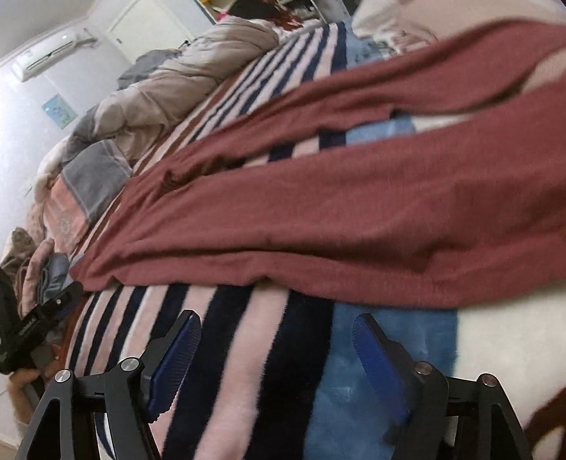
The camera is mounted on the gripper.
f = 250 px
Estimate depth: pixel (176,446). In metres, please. Roughly 0.104 metres.
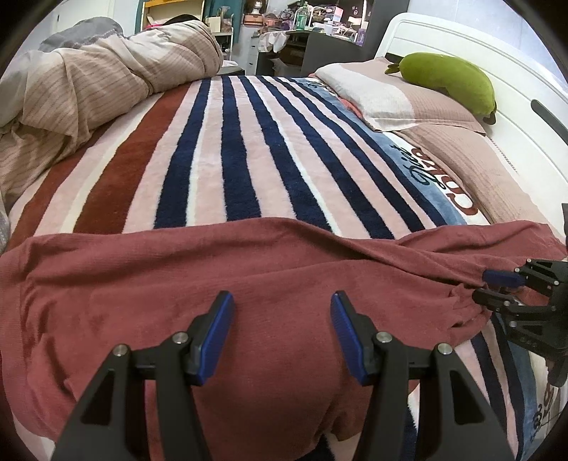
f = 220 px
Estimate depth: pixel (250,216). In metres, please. Roughly 0.203 metres.
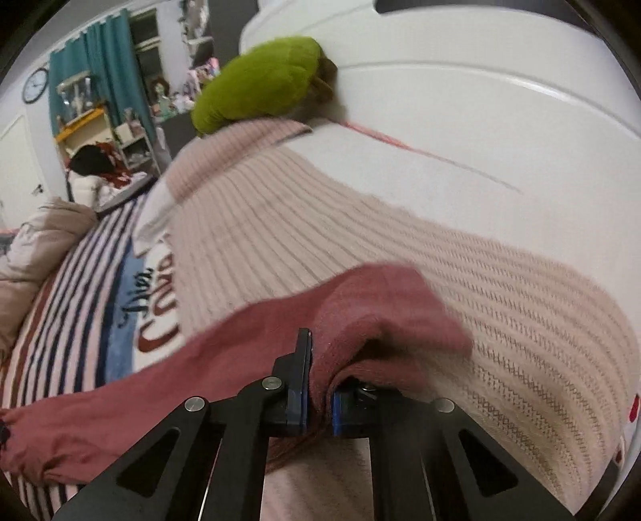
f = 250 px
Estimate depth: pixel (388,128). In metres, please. Roughly 0.368 metres.
